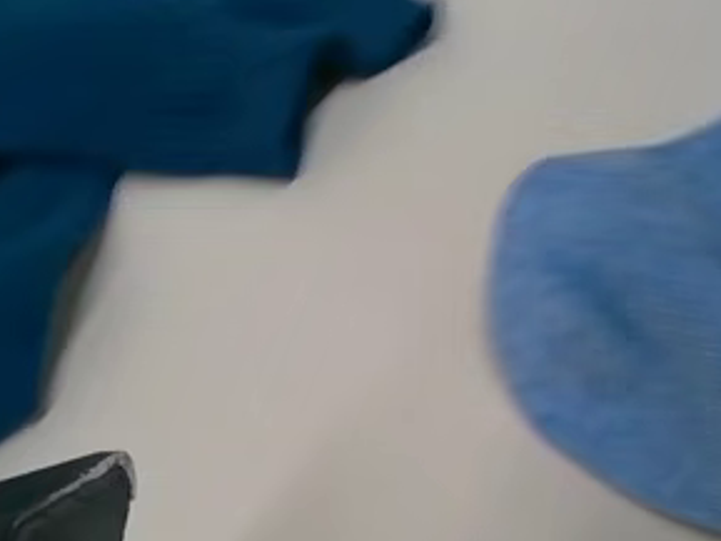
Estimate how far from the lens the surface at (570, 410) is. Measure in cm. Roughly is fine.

15cm

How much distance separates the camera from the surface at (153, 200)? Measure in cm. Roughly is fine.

21cm

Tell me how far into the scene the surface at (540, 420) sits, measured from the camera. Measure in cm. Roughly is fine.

15cm

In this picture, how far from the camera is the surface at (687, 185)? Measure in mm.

172mm

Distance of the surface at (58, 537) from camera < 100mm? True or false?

True

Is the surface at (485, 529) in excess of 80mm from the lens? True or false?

True

